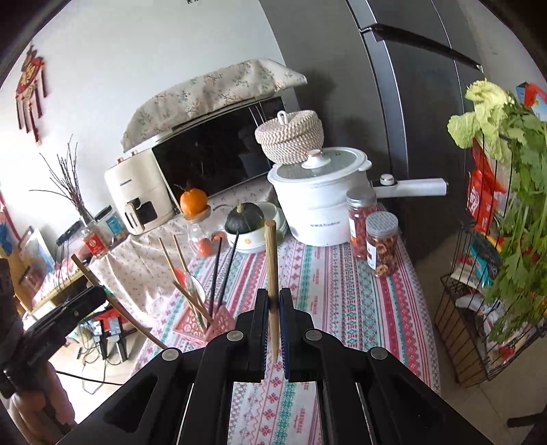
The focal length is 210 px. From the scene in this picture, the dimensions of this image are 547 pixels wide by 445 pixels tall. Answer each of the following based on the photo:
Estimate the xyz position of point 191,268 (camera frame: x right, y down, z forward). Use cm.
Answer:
(-24.6, 8.2, 58.2)

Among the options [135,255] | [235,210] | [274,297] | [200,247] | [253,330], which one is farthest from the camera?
[135,255]

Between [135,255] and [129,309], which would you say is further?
[129,309]

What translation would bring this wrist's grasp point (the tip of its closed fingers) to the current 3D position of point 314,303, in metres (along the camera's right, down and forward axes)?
(0.073, 0.081, 0.252)

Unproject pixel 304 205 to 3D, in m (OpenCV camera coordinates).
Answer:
(0.060, -0.070, 0.420)

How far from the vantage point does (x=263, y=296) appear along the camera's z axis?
11.5cm

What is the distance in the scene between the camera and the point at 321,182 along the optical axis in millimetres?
372

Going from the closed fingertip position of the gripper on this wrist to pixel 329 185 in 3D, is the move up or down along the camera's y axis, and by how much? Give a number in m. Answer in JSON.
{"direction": "up", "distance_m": 0.140}

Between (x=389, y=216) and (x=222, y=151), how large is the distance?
0.519 metres

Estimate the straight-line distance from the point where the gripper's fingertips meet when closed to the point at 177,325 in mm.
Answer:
255

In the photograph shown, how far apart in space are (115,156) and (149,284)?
63.0 cm

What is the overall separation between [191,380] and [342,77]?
0.737m

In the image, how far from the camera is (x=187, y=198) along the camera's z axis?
1.756 feet

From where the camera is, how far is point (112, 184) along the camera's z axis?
1.910 feet

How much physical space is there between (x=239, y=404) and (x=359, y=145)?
0.751m

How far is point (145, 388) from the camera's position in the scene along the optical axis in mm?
46

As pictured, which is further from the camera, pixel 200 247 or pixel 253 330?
pixel 200 247

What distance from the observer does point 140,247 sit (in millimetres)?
704

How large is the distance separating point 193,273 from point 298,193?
0.368 m

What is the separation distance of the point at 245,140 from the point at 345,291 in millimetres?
527

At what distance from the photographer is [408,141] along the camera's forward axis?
1.352 feet

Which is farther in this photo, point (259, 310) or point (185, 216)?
point (185, 216)

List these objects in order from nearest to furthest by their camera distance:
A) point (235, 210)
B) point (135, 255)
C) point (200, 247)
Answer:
point (235, 210) < point (200, 247) < point (135, 255)

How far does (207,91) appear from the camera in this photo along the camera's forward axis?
47.6 cm

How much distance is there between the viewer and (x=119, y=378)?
2.069ft

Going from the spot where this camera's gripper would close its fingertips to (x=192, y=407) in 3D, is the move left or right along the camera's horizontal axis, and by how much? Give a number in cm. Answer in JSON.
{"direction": "left", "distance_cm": 2.3}

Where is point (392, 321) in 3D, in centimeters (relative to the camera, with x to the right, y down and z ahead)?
(19.4, 13.4, 29.1)
